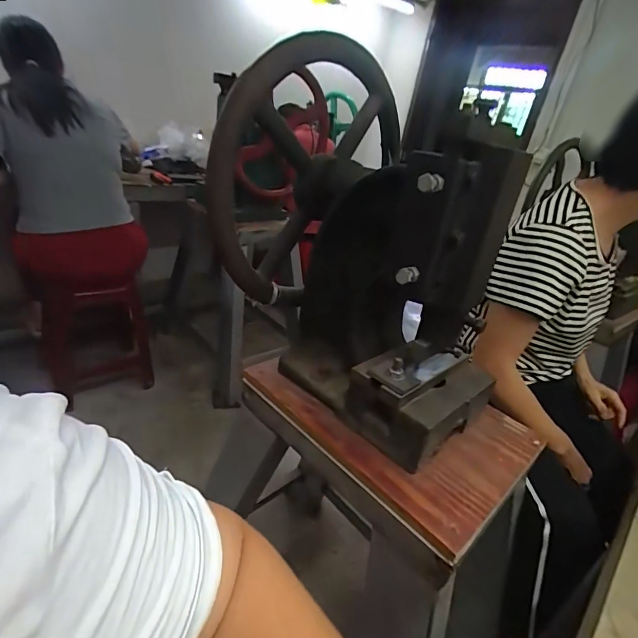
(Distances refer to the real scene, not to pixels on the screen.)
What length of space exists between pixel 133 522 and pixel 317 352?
1.739 ft

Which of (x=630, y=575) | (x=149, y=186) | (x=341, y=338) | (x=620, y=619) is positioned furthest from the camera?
(x=149, y=186)

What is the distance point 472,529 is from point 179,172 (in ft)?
5.746

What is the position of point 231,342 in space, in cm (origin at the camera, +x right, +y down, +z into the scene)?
(-37.7, 10.2, 171.0)

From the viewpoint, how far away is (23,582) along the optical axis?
0.412ft

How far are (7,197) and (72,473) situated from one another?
135.5cm

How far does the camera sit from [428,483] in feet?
1.661

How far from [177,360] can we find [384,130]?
4.644 feet

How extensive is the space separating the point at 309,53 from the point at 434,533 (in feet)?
2.071

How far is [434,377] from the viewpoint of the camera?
0.564 m

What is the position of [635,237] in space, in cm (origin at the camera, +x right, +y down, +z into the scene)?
(91.3, -23.4, 114.5)

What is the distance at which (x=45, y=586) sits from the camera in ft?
0.434

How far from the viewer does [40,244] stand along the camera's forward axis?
1.226 meters

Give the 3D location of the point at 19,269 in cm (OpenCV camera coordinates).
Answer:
(-94.4, -15.6, 124.9)

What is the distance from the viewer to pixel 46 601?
0.134 metres

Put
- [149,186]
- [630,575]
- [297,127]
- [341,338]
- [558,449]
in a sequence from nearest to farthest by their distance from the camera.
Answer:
[630,575] < [341,338] < [558,449] < [149,186] < [297,127]

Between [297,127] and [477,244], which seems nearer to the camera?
[477,244]

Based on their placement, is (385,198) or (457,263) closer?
(457,263)

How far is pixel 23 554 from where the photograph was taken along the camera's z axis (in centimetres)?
12.6

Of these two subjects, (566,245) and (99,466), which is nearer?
(99,466)

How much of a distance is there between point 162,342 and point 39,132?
916 millimetres

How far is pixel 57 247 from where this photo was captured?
1.243 meters

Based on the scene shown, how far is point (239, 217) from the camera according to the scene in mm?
1507
